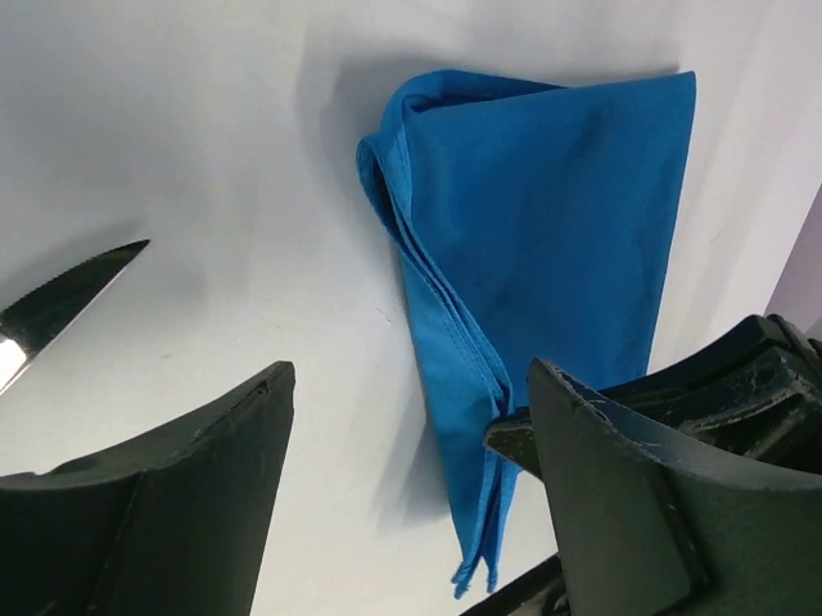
Is the cloth at [523, 198] within 0.05 m of the gripper's line of approach?
a) No
b) Yes
Answer:
a
How far is the cloth at [523, 198] in front of your fingers, counting only the gripper's forward direction?
a) 0.03 m
b) 0.22 m
c) 0.06 m
d) 0.11 m
Answer:
d
does the gripper need to shift right to line up with the shiny utensil at [35, 320]
a) Yes
b) No
Answer:
b
